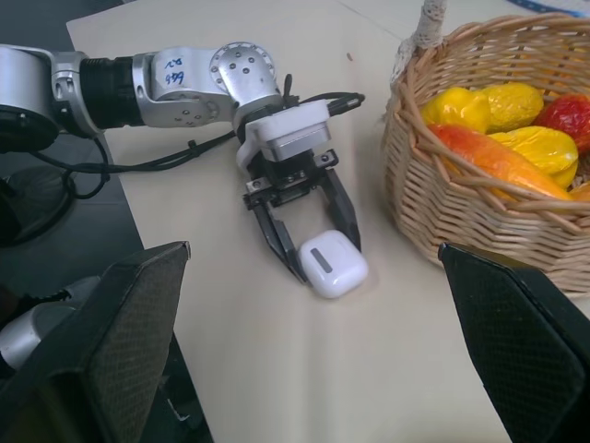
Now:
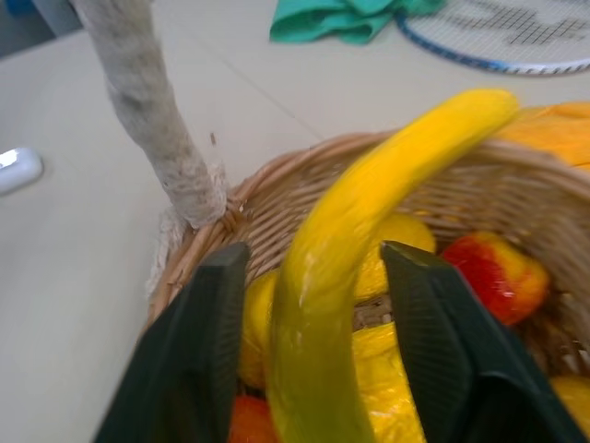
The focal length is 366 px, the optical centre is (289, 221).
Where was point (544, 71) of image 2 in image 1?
out of view
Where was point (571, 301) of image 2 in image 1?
out of view
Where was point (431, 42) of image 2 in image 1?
out of view
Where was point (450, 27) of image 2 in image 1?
out of view
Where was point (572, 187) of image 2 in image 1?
out of view
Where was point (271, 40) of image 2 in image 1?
out of view
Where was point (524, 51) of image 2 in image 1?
out of view
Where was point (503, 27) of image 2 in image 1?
out of view
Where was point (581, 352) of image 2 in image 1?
out of view
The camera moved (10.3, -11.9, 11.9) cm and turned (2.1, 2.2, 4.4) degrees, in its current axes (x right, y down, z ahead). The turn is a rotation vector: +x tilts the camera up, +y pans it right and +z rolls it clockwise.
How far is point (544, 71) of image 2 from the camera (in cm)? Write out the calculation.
Same point in image 1: out of view, so can't triangulate
Estimated depth ~ 34.9 cm
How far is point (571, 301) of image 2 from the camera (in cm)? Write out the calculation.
Same point in image 1: out of view, so can't triangulate
Estimated depth ~ 17.7 cm
